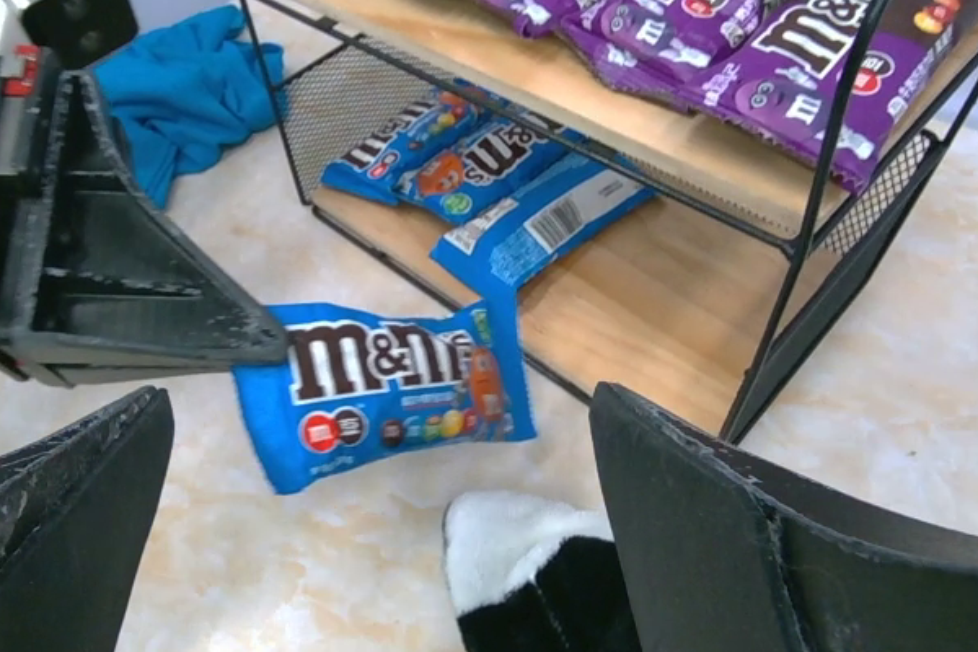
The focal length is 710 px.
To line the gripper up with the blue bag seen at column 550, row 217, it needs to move 88 millimetres right.
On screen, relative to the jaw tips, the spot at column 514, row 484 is lower.
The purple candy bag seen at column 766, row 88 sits 156 millimetres from the gripper's fingertips.
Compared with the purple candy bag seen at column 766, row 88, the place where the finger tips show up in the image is lower.
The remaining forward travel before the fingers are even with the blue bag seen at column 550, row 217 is 208 millimetres.
